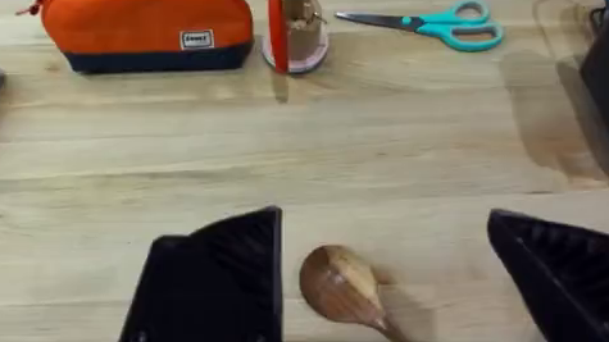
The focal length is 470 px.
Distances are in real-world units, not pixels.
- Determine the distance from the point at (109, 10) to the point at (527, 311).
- 53.1cm
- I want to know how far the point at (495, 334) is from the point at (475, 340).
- 2.1cm
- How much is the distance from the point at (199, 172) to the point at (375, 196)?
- 19.6cm
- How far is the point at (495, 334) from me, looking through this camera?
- 46.4cm
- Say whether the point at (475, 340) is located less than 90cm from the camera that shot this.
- Yep
